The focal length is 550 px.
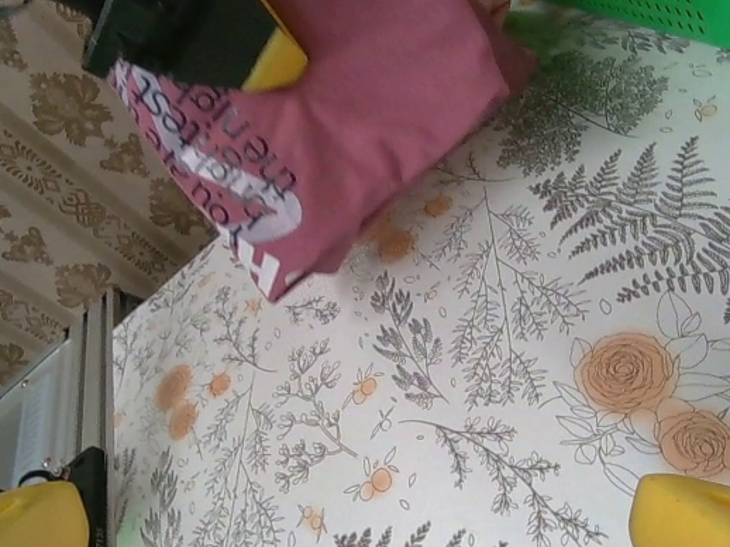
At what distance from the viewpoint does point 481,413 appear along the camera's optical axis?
0.272 meters

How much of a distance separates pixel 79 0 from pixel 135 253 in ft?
1.307

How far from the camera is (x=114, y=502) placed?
15.33 inches

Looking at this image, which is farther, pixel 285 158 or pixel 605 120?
pixel 605 120

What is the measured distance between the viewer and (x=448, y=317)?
1.045ft

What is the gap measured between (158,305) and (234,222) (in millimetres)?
249

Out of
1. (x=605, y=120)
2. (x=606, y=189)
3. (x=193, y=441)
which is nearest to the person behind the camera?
(x=606, y=189)

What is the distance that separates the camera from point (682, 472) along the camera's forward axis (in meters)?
0.210

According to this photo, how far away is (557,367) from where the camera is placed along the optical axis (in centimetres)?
26.4

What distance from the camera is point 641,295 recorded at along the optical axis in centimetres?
26.2

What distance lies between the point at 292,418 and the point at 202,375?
0.370 ft

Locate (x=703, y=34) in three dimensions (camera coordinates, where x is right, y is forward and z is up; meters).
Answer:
(0.190, 0.315, 0.134)

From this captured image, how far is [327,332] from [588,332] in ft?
0.552

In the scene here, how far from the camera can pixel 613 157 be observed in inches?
12.59

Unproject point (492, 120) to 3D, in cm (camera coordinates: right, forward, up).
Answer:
(9.1, 40.1, 10.9)

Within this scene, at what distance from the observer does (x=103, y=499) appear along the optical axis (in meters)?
0.392

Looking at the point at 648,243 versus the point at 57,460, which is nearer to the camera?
the point at 648,243

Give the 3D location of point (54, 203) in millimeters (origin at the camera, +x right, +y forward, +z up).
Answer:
(-306, 533, 69)

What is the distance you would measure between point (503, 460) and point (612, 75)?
0.258 m

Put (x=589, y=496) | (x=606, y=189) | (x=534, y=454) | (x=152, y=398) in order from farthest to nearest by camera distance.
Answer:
(x=152, y=398) > (x=606, y=189) > (x=534, y=454) > (x=589, y=496)

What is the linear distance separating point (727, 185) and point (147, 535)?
0.394m

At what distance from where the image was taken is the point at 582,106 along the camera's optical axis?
35.8 centimetres

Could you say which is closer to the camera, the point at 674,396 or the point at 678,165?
the point at 674,396
